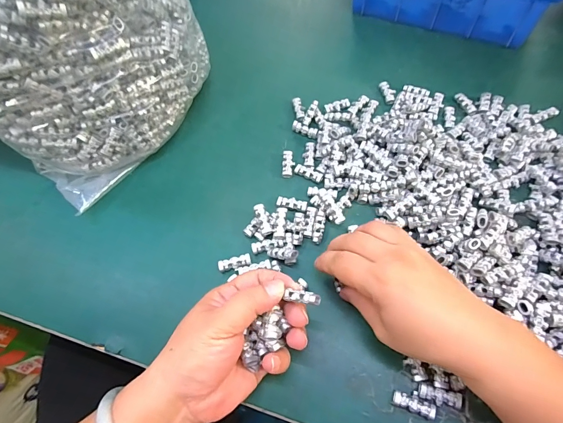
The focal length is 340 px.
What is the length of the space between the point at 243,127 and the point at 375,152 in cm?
15.7

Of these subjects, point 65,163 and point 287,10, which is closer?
point 65,163

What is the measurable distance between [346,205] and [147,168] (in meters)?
0.217

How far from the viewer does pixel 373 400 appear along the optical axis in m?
0.258

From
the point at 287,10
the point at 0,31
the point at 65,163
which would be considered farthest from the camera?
the point at 287,10

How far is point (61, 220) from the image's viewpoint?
34.4 cm

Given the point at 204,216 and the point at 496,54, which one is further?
the point at 496,54

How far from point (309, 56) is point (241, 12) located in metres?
0.138

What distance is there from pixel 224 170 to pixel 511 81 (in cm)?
35.1

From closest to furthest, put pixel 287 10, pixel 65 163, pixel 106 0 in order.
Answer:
pixel 106 0 → pixel 65 163 → pixel 287 10

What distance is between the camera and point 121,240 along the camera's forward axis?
332mm

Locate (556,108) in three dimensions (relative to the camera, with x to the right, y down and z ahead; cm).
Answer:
(29.8, -11.1, 36.3)

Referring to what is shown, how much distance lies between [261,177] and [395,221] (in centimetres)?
14.2

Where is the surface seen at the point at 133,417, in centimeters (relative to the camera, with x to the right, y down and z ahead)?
(-9.3, 13.0, 21.1)

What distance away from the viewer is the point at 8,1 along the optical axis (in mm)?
236

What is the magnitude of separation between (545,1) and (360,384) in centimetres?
43.9

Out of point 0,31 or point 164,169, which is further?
point 164,169

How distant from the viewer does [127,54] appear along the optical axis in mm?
298

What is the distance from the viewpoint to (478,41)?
0.431 m

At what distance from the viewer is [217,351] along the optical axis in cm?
21.1

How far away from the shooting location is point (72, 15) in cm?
25.9

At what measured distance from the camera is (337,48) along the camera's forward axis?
44.2cm

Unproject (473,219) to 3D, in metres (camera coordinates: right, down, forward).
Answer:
(0.172, 0.007, 0.301)
